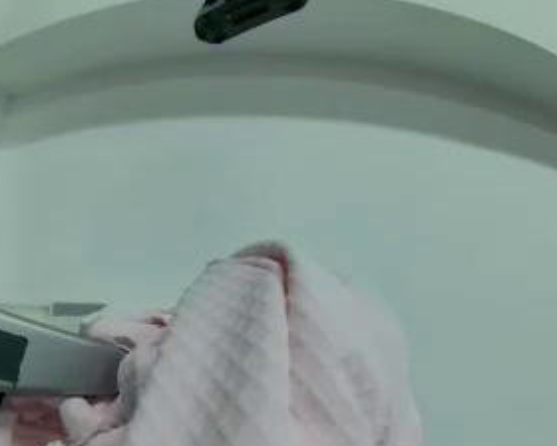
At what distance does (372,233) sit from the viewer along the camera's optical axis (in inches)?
21.26

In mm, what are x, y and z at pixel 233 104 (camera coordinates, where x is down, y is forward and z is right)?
(-238, 618, -86)

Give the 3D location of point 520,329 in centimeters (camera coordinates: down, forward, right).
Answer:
(17.7, 48.9, 49.4)

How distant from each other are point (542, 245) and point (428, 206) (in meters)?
0.285

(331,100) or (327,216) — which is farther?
(331,100)

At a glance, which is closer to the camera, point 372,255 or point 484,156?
point 372,255

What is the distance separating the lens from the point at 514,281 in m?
0.517

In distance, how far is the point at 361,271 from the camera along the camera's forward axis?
51.9cm

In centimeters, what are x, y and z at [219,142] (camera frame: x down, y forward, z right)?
(-15.6, 59.4, -11.0)

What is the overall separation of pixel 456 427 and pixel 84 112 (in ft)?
3.334

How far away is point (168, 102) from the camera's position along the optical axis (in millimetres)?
624

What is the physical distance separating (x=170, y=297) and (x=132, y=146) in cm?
31.9

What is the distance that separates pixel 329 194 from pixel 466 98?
1.335 ft

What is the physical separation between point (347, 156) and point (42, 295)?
65.8cm

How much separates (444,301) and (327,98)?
0.451 meters

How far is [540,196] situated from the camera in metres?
0.575

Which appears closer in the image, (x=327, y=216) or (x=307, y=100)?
(x=327, y=216)

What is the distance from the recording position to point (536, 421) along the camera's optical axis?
0.430 meters

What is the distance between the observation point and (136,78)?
0.645 metres

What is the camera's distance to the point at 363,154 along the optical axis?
23.07 inches

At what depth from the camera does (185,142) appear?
1.954ft
